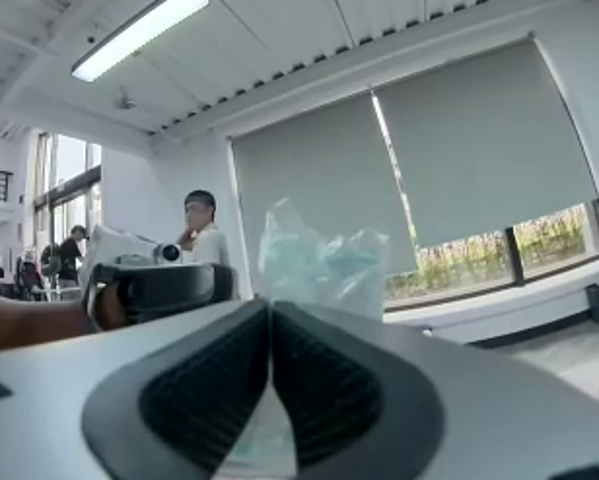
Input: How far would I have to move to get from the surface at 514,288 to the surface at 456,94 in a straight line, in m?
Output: 1.85 m
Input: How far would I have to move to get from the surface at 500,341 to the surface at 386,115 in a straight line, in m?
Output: 2.26 m
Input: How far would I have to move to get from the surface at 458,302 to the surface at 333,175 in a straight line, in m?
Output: 1.65 m
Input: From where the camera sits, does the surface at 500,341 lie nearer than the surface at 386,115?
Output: yep
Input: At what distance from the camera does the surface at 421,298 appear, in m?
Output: 2.73 m
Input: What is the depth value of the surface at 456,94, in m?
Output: 2.36 m
